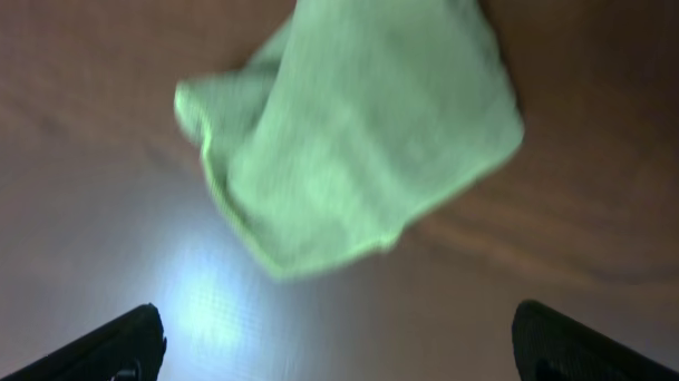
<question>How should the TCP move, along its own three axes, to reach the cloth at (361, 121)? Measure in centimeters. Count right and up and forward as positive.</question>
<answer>[1.8, 2.2, 14.9]</answer>
